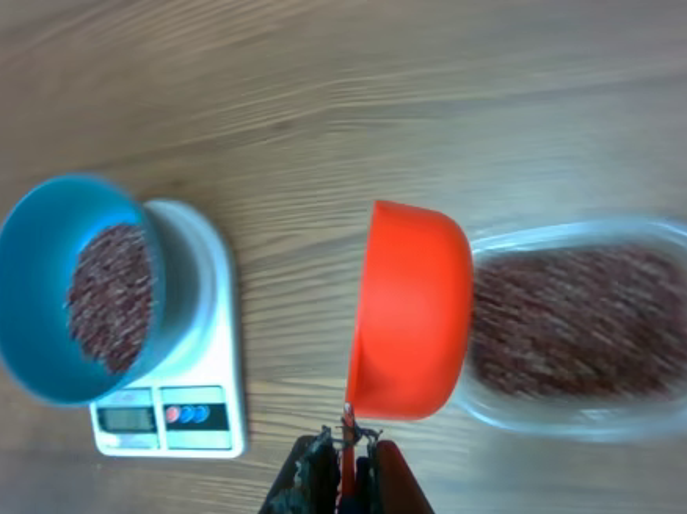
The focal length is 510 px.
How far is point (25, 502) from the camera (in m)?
0.509
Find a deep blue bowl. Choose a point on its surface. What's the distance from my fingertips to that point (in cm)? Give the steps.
Where the fingertips would meet: at (361, 466), depth ≈ 9.5 cm
Deep blue bowl: at (76, 204), depth ≈ 40.4 cm
Forward = object depth − fingertip depth = 40.4 − 9.5 = 30.9 cm
Right of the fingertips ≈ -22.9 cm
Down from the fingertips ≈ -9.5 cm
Straight-line distance = √(forward² + right² + down²) = √(30.9² + (-22.9)² + (-9.5)²) = 39.6 cm
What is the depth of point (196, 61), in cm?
46.0
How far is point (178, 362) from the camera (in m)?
0.417
